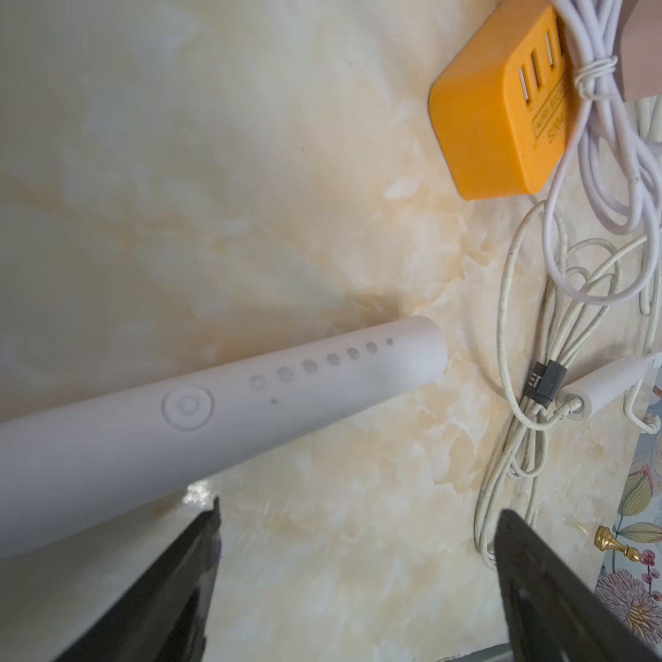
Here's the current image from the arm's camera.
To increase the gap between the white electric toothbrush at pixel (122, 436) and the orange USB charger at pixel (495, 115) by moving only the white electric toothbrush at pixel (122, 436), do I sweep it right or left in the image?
left

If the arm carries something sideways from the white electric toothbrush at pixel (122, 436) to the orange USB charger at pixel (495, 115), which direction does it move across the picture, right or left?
right

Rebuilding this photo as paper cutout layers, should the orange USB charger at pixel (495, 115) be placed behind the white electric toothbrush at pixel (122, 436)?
yes

